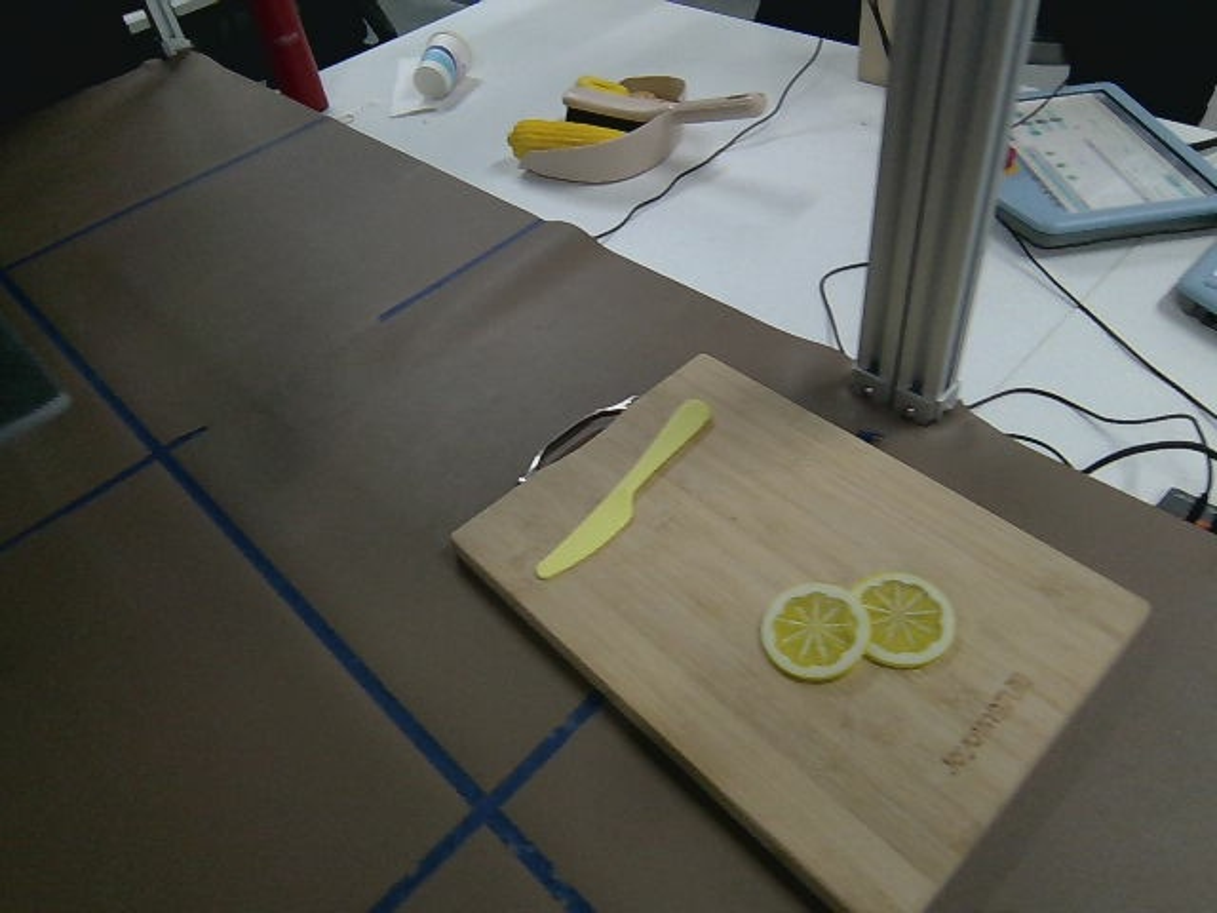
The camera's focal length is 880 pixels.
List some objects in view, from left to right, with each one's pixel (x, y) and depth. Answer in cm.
- red cylinder: [282, 33], 122.4 cm
- white plastic bottle: [447, 58], 128.4 cm
- yellow corn cob: [529, 135], 109.2 cm
- yellow plastic knife: [613, 512], 55.6 cm
- beige dustpan: [645, 147], 107.1 cm
- yellow lemon slice: [816, 630], 47.8 cm
- wooden cutting board: [873, 784], 42.2 cm
- yellow lemon slice: [911, 621], 47.8 cm
- teach pendant tablet: [1090, 162], 95.4 cm

